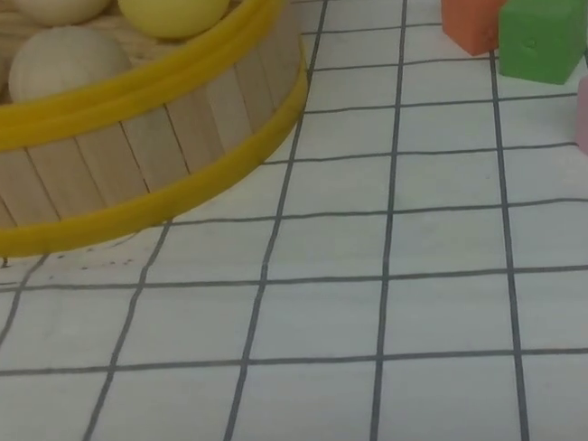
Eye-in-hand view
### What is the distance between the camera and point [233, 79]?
approximately 35.2 centimetres

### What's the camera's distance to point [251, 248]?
approximately 34.5 centimetres

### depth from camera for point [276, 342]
approximately 30.3 centimetres

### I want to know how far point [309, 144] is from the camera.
approximately 39.3 centimetres

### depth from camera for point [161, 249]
approximately 35.9 centimetres

